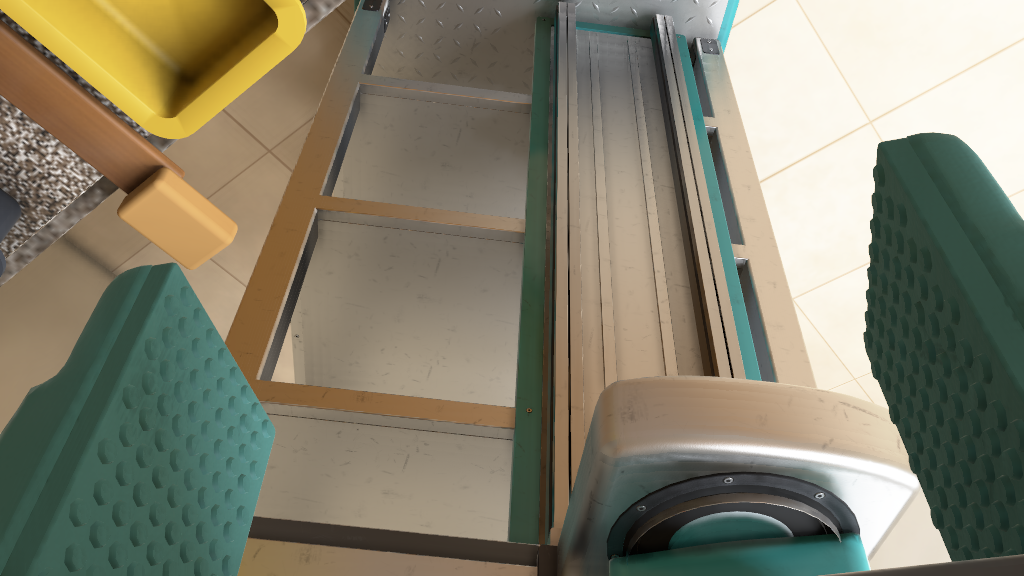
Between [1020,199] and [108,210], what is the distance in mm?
1743

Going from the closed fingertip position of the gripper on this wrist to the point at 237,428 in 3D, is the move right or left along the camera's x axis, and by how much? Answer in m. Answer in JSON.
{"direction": "left", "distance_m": 0.045}

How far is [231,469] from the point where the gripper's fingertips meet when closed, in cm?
5.0

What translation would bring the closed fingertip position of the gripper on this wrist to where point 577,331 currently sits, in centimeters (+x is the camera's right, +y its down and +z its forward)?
(5.4, 3.5, 64.5)

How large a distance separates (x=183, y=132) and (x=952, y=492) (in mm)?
455

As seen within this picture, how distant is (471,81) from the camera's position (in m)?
1.38

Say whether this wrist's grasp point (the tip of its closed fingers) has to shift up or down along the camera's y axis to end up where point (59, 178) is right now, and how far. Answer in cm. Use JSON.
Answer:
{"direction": "up", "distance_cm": 7.1}

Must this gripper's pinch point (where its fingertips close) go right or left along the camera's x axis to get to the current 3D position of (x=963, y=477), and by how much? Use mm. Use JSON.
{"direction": "right", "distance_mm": 46}

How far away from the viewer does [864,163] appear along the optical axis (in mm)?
1617

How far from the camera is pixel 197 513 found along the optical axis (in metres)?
0.12

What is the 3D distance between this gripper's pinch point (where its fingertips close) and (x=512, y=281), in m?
0.84

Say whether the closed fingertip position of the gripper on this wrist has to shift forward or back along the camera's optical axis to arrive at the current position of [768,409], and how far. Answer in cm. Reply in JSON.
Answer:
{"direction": "forward", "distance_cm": 32.2}

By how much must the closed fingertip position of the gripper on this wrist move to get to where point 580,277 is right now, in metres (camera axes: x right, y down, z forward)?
(0.060, -0.012, 0.699)

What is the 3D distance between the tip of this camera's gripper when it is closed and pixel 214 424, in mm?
49

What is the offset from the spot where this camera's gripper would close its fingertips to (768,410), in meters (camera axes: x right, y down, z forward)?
(0.127, 0.059, 0.321)

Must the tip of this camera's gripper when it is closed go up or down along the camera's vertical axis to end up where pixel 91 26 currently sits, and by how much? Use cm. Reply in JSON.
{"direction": "up", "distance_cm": 13.9}

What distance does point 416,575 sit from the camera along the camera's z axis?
55.5 centimetres

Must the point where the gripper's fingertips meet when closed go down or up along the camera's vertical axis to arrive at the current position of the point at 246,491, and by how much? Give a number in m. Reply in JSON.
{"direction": "down", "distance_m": 0.028}

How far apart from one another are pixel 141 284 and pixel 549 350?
670mm

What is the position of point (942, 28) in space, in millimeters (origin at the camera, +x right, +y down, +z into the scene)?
(694, -419, 1441)
